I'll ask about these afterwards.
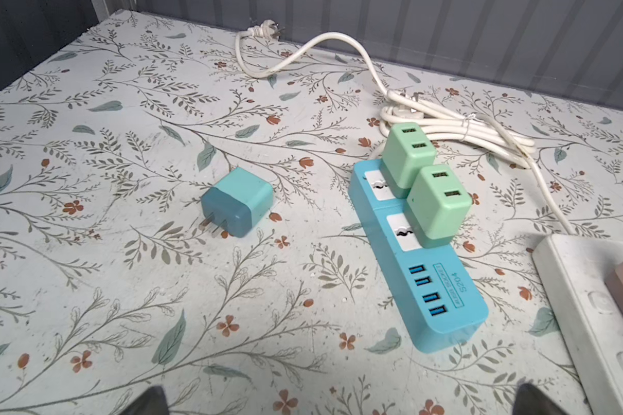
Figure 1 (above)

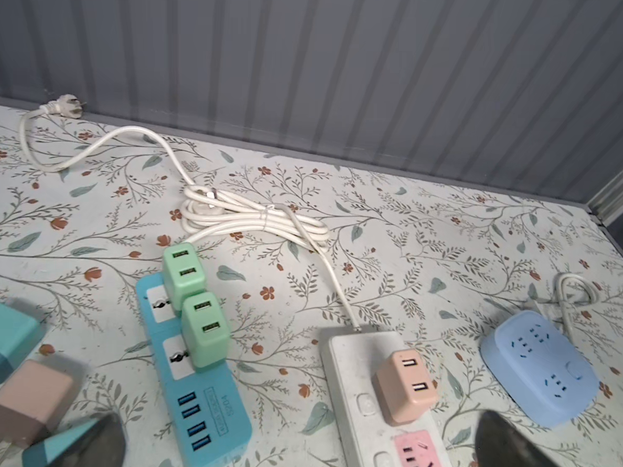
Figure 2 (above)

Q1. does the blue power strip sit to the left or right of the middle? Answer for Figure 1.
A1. Right

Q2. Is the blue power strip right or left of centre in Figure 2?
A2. Left

